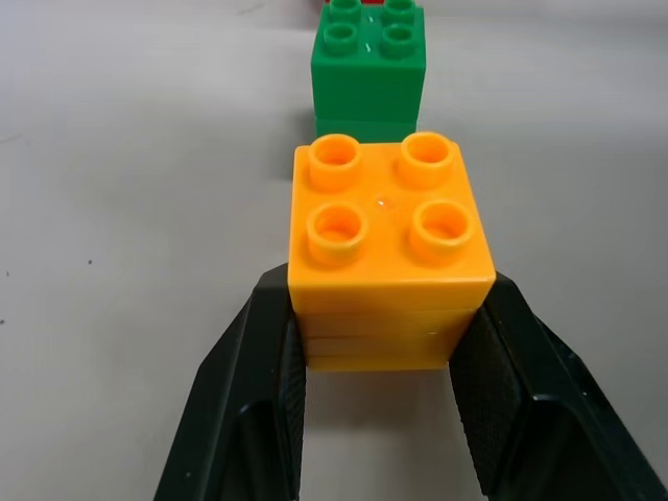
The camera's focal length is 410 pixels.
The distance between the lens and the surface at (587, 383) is 0.061 m.
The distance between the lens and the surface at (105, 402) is 0.094 m.
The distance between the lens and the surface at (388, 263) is 0.069 m.
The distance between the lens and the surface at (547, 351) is 0.063 m.
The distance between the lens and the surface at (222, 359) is 0.067 m.
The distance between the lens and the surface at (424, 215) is 0.070 m.
